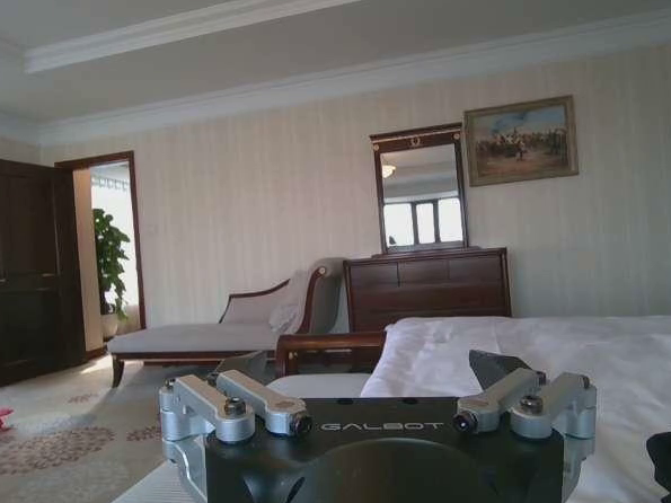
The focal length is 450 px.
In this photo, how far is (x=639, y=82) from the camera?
3166 mm

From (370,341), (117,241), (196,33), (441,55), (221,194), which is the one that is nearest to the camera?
(370,341)

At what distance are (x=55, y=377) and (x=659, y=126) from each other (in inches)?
207.17

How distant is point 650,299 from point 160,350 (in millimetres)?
3605

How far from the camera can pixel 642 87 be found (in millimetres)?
3162

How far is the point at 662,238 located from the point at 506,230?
1070 millimetres

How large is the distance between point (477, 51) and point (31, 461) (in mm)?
3863

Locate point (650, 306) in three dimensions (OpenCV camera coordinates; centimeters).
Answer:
(228.1, 39.7, 314.5)

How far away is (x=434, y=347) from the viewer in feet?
3.887

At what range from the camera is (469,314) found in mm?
3026

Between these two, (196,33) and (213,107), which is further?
(213,107)

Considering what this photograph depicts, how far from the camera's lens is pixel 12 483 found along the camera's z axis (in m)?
1.954

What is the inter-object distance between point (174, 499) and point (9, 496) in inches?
59.02

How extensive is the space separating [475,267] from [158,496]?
2534 millimetres

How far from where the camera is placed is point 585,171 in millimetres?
3257

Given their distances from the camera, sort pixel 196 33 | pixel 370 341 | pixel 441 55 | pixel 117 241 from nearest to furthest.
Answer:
pixel 370 341, pixel 196 33, pixel 441 55, pixel 117 241

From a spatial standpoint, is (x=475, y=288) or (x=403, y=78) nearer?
(x=475, y=288)

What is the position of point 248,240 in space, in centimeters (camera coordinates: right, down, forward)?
(-76.2, -9.2, 392.8)

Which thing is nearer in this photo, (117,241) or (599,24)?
(599,24)

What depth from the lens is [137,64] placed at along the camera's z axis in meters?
3.334

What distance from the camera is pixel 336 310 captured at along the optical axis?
3.579m

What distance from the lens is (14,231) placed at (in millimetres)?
3954

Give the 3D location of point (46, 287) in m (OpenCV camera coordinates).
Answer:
(-2.700, 0.334, 4.176)
